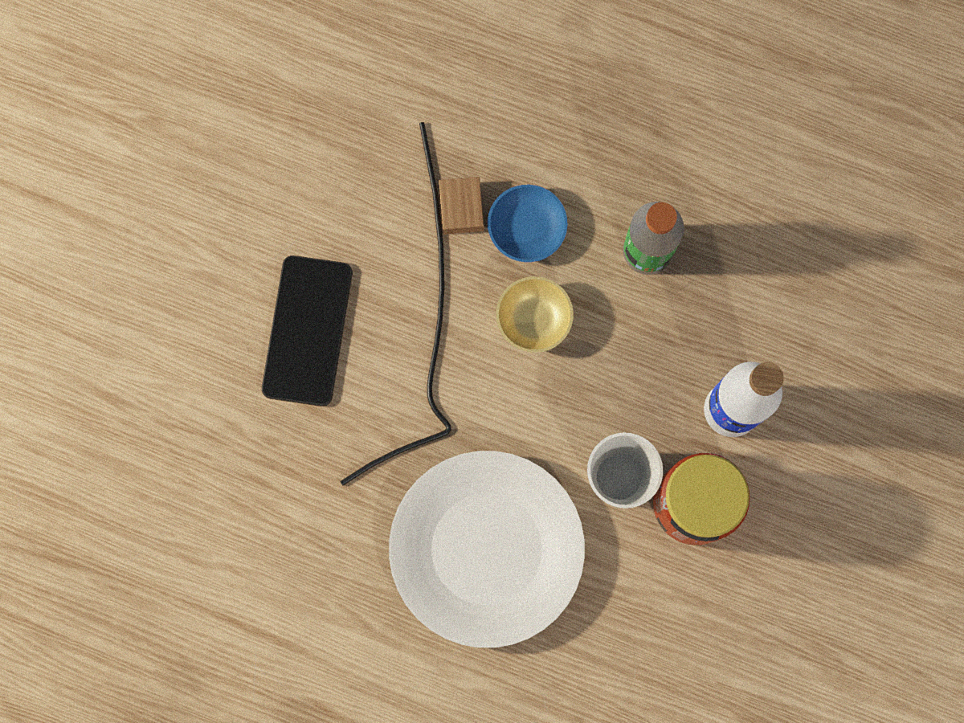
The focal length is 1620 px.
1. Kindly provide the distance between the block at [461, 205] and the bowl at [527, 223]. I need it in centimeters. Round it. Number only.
8
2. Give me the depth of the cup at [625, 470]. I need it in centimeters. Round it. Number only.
173
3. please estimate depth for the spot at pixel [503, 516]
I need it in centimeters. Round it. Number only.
172
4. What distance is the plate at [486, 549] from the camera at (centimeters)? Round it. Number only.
171
